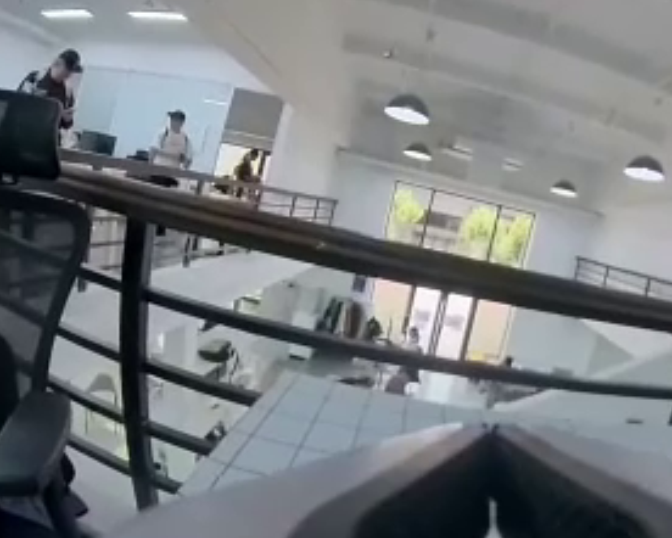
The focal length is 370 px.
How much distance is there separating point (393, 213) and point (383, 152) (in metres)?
1.149

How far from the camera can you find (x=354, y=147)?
6.750 metres

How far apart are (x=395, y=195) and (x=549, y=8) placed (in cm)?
418.9

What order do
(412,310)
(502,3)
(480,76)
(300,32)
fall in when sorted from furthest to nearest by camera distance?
(412,310) → (480,76) → (300,32) → (502,3)

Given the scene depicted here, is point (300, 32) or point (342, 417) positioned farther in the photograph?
point (300, 32)

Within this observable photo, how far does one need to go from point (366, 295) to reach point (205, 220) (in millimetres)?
6751

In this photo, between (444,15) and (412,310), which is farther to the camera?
(412,310)

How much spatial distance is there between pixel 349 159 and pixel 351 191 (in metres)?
0.598

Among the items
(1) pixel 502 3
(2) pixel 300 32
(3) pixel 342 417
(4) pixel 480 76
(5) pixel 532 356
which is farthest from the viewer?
(5) pixel 532 356

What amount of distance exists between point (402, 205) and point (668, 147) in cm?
475.6

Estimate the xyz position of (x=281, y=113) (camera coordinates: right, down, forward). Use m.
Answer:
(-0.876, -2.207, 5.276)

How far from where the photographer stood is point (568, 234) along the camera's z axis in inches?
214.55

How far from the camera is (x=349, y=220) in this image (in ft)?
23.299

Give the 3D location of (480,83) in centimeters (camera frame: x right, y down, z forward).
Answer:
(196.7, -275.6, 470.1)

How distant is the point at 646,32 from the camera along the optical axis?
8.250ft

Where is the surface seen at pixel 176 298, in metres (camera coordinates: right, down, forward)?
(-0.369, 0.068, 0.888)

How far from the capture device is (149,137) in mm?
5373

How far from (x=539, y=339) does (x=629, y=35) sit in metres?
5.280

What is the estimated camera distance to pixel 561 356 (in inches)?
227.38

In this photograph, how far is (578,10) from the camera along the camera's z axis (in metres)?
2.785

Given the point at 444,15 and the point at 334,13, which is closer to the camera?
the point at 444,15

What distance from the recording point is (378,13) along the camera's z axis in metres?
4.196

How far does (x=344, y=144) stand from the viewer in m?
6.820
